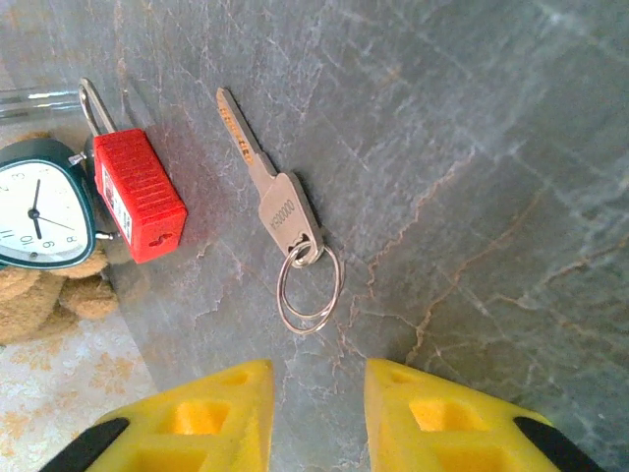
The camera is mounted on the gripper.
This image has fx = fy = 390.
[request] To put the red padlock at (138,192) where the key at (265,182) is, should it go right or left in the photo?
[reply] right
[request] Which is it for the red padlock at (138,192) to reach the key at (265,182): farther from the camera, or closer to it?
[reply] closer
